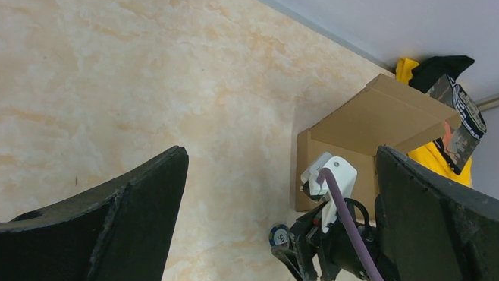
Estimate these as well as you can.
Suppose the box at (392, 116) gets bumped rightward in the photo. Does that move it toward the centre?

no

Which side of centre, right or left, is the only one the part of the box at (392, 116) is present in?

right

